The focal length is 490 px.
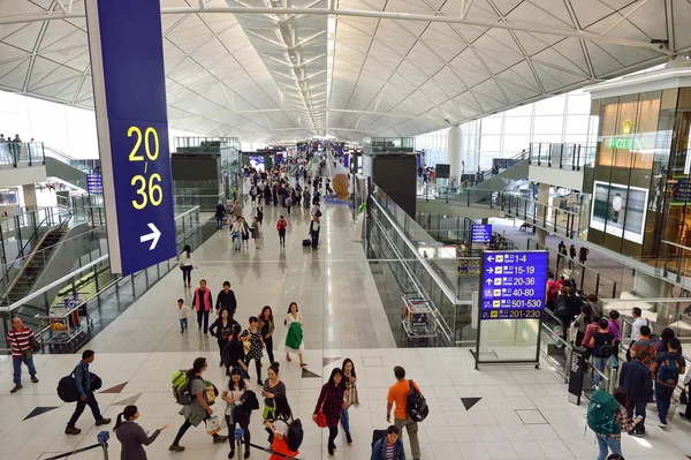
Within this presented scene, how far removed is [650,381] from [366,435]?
3992mm

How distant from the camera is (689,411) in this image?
23.7ft

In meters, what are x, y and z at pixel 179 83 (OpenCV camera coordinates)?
(-14.20, -12.48, 41.53)

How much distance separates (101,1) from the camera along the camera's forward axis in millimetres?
3365

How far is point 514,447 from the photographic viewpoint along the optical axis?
6613 mm

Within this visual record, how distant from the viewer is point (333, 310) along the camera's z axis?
12531 millimetres

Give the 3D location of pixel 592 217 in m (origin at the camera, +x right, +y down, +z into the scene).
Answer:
(9.21, -0.47, 18.16)

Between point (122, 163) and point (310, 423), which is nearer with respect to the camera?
point (122, 163)

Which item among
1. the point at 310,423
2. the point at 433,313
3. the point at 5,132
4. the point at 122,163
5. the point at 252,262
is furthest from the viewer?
the point at 5,132

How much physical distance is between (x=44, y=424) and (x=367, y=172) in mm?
25573

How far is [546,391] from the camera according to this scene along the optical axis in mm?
8188

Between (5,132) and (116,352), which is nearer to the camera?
(116,352)

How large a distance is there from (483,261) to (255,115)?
7069 cm

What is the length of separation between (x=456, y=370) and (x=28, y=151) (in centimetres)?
2236

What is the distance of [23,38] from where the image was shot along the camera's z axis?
2170cm

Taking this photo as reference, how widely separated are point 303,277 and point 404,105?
39.8m

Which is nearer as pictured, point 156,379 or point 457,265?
point 156,379

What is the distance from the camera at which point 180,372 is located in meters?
6.46

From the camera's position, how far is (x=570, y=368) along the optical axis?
7953mm

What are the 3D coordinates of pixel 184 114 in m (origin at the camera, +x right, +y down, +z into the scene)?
(-18.70, -13.40, 56.66)

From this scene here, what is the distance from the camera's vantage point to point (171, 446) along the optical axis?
6.55 metres

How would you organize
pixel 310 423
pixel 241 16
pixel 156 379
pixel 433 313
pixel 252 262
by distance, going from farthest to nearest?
pixel 241 16
pixel 252 262
pixel 433 313
pixel 156 379
pixel 310 423

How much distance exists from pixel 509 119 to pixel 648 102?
96.1 ft
